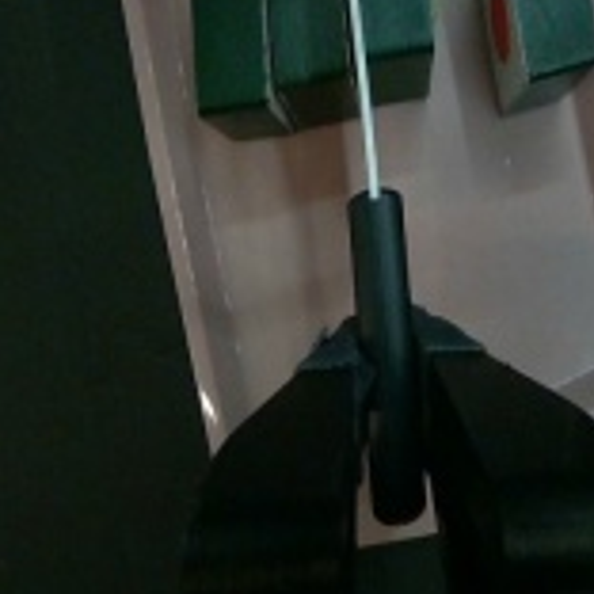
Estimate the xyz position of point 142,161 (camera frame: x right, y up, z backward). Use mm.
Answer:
(-47, 31, -187)

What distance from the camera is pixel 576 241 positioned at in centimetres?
16.3

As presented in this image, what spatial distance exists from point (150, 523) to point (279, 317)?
60mm

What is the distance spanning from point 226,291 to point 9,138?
80 millimetres

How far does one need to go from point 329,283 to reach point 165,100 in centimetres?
6.1

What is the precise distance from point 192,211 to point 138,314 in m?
0.030

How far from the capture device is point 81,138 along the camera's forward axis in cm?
19.0

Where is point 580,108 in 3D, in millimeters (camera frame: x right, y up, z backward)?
(81, 40, -161)

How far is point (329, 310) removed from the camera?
0.173 m

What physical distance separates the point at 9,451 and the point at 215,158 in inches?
3.65

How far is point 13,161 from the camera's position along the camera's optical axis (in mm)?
194

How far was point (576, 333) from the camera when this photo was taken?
0.163 metres

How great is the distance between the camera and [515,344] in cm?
16.6

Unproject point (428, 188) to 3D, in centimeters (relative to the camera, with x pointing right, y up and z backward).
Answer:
(3.8, 2.4, -16.9)

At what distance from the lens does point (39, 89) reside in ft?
0.633

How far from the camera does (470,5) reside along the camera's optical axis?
167mm

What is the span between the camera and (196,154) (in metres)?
0.179

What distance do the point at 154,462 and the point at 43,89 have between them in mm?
94
